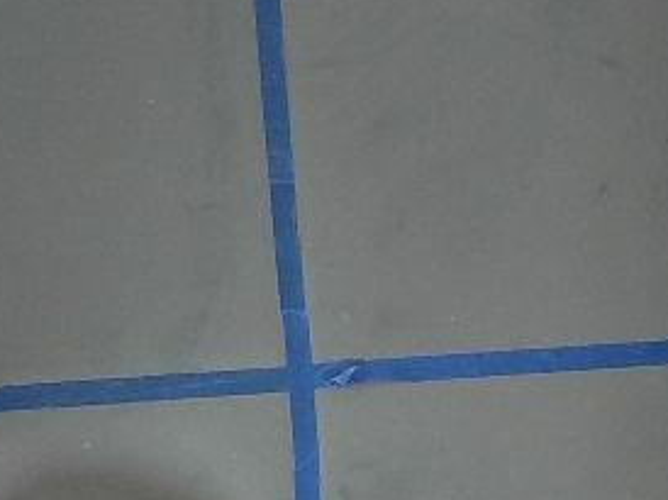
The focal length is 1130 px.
The estimated depth of pixel x=537, y=232 from the camera is 17.3 inches.
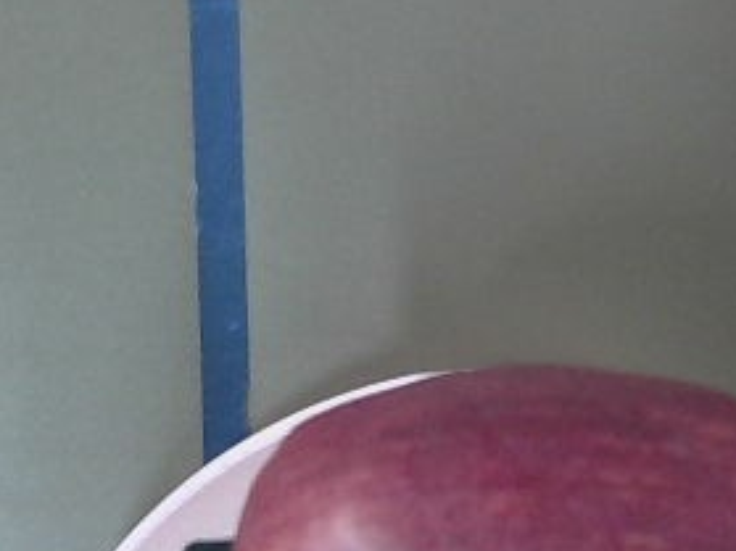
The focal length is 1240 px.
The estimated depth of pixel x=315, y=373 from the camera is 10.0 inches.
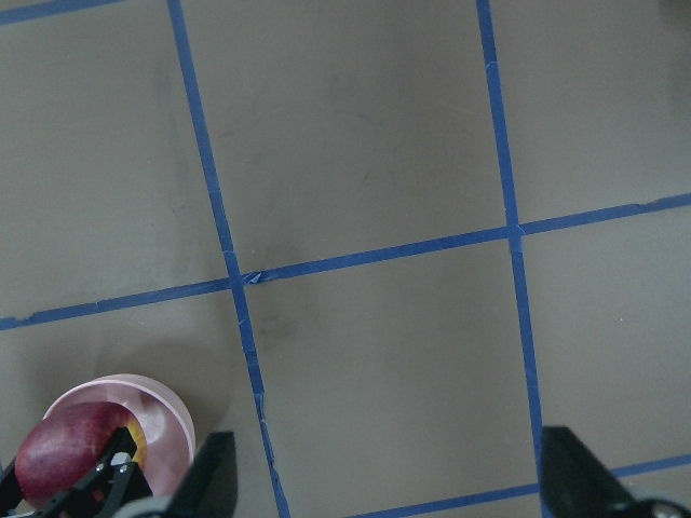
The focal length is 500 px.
The estimated depth of pixel x=635, y=355 from the camera is 17.2 inches.
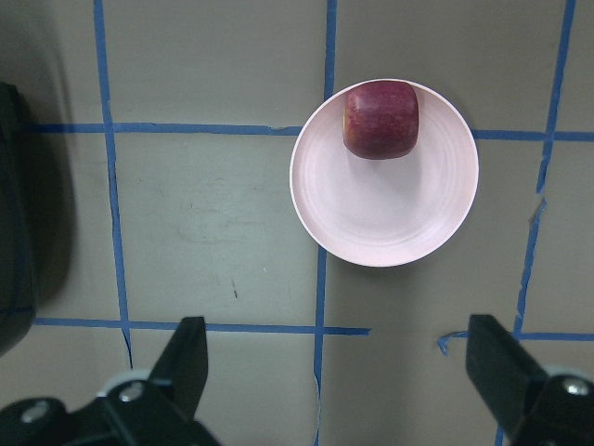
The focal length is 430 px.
The estimated depth of pixel x=160, y=135 from the camera is 18.7 inches.
